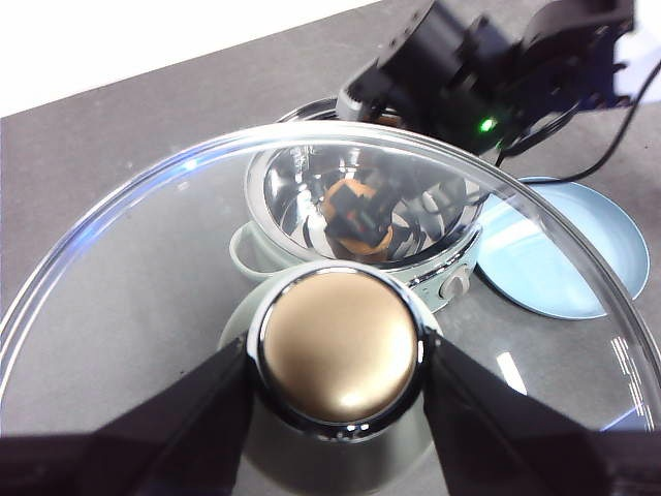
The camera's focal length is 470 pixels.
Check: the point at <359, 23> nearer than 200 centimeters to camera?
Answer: Yes.
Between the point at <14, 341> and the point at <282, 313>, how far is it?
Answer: 9 centimeters or so.
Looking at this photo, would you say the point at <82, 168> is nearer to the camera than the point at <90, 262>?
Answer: No.
